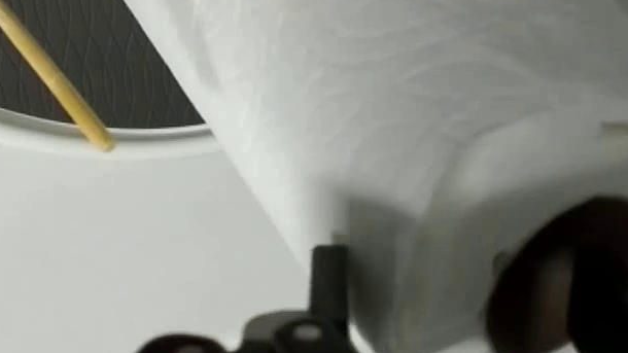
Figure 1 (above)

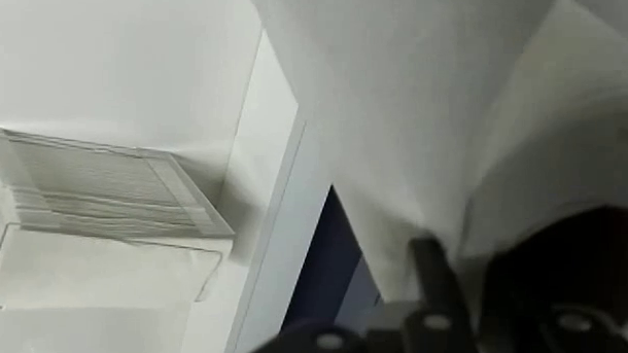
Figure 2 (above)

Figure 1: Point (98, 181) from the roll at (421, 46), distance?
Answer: 32.6 centimeters
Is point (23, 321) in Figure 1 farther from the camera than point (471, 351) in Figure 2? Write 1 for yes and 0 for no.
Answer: 1
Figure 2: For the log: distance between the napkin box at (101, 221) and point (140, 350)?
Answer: 44.2 centimeters
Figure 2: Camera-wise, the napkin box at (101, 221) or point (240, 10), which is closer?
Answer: the napkin box at (101, 221)
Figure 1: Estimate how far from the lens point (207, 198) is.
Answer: 47.7 centimeters
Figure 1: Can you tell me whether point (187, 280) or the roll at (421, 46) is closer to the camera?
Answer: the roll at (421, 46)
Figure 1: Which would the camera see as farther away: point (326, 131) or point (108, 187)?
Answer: point (108, 187)
